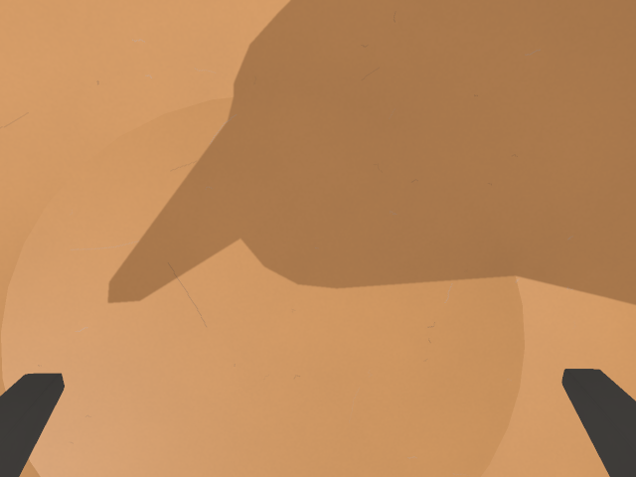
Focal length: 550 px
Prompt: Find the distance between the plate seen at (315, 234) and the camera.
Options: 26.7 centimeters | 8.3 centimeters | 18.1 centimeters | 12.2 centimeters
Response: 12.2 centimeters

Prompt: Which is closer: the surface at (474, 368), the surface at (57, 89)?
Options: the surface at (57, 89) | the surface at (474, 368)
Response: the surface at (57, 89)

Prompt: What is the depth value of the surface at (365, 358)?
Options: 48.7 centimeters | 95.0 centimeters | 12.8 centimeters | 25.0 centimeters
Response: 12.8 centimeters

